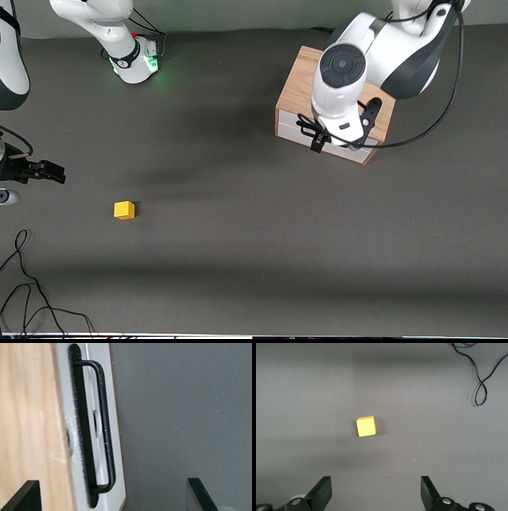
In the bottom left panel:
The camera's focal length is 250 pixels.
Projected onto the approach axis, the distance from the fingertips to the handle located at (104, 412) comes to 14.1cm.
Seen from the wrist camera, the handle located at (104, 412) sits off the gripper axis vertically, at 3.6cm up.
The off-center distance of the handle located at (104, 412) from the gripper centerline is 2.1cm to the left.
